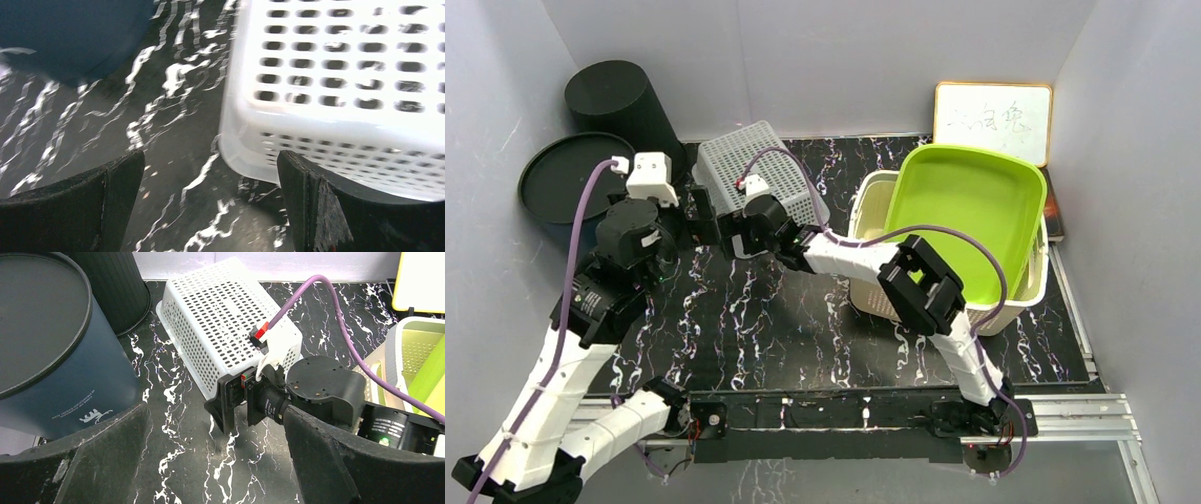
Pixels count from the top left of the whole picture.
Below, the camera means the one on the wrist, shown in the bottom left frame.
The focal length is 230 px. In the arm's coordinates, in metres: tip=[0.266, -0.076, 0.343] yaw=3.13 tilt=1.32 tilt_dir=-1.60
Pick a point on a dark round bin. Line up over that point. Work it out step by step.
Dark round bin: pixel (47, 346)
Going straight down, the gripper lands at: (204, 462)
Error right in the picture ≈ -0.184 m
Error up in the picture ≈ 0.094 m
Picture right, in the arm's axes = (cos(yaw), sin(yaw)) = (cos(3.13), sin(3.13)) = (-1.000, 0.012)
Picture up, in the arm's axes = (-sin(yaw), cos(yaw)) = (-0.012, -1.000)
Move = error right × picture right + error up × picture up = -0.184 × (-1.000, 0.012) + 0.094 × (-0.012, -1.000) = (0.183, -0.096) m
New position = tip + move = (0.266, -0.076) + (0.183, -0.096) = (0.449, -0.172) m
Distance to move = √(0.183² + (-0.096)²) = 0.207 m
Lined up to begin with (within 0.02 m)? 0.207 ≥ 0.02, so no
